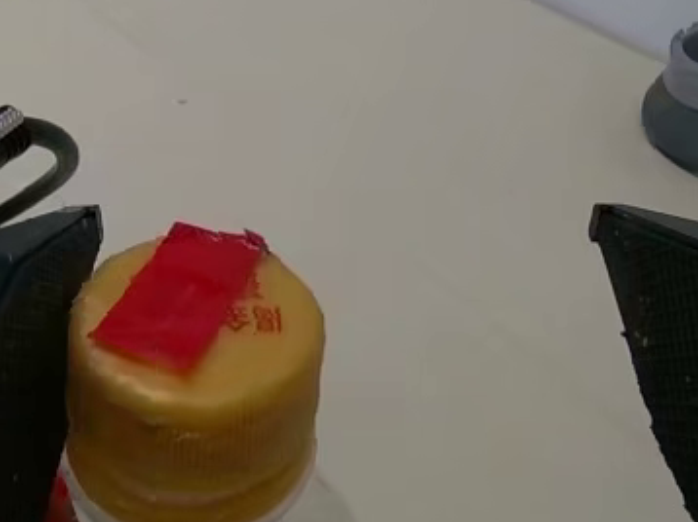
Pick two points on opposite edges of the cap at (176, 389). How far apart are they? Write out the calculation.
Actual span ≈ 2.8 cm
Edge pixels: (69, 379), (317, 404)
Span in the image = √((317 − 69)² + (404 − 379)²) = 249 px
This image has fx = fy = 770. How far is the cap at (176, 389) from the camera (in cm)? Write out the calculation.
Distance from the camera = focal length × actual span / span in the image = 770 × 2.8 / 249 = 8.7 cm
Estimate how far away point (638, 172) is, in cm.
45.9
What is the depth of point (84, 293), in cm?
8.3
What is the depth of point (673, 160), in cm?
47.5
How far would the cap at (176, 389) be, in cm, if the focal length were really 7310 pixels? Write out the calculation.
Distance from the camera = focal length × actual span / span in the image = 7310 × 2.8 / 249 = 82.2 cm
